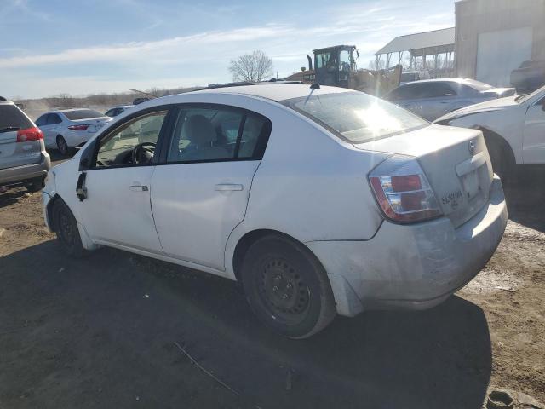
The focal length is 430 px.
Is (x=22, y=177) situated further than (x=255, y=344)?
Yes

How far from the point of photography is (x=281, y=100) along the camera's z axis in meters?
3.04

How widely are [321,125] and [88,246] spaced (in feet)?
9.73

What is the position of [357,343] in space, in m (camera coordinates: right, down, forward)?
(0.57, 0.94, 2.88)

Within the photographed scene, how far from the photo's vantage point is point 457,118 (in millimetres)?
6441

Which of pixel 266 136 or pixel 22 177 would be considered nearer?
pixel 266 136

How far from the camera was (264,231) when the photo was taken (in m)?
2.83

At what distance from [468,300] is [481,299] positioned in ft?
0.33

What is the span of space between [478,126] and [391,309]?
463 cm

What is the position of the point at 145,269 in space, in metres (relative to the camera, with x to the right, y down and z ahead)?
(-1.30, 0.66, 4.34)

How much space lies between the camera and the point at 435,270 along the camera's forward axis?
7.74 ft

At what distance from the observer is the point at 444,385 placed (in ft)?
7.96

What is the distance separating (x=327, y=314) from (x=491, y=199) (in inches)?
60.3

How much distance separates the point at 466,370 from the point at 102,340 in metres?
2.48

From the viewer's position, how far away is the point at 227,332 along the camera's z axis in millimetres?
3131

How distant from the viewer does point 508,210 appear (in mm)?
5285

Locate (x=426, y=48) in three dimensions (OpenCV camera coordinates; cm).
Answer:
(1858, -1879, 5159)

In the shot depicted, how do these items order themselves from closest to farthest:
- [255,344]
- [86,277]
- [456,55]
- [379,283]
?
1. [379,283]
2. [255,344]
3. [86,277]
4. [456,55]

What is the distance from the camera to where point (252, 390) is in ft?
8.27

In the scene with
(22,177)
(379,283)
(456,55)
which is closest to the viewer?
(379,283)

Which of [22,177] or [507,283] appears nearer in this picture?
[507,283]

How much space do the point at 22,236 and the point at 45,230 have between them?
0.29 meters

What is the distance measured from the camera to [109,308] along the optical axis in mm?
3637
